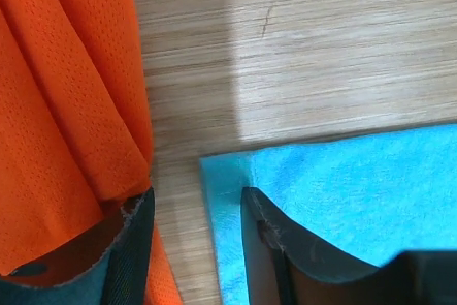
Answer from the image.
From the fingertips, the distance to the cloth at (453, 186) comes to 10.7 centimeters.
